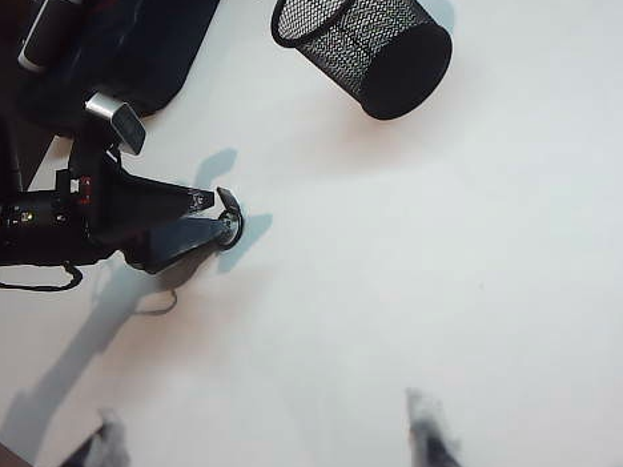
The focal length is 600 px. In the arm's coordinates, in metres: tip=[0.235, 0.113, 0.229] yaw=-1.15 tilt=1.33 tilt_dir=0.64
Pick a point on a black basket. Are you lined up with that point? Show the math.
Black basket: pixel (344, 12)
Going straight down, the gripper lands: below the image
Offset right in the image ≈ -0.067 m
Offset up in the image ≈ 0.292 m
Image right, in the arm's axes = (cos(yaw), sin(yaw)) = (cos(-1.15), sin(-1.15)) = (0.408, -0.913)
Image up, in the arm's axes = (-sin(yaw), cos(yaw)) = (0.913, 0.408)
Move = offset right * image right + offset up * image up = -0.067 * (0.408, -0.913) + 0.292 * (0.913, 0.408) = (0.239, 0.180) m
Goal = tip + move = (0.235, 0.113) + (0.239, 0.180) = (0.474, 0.293) m
Length of the move = sqrt(0.239^2 + 0.180^2) = 0.299 m
Lined up (within 0.02 m)? 0.299 >= 0.02, so no
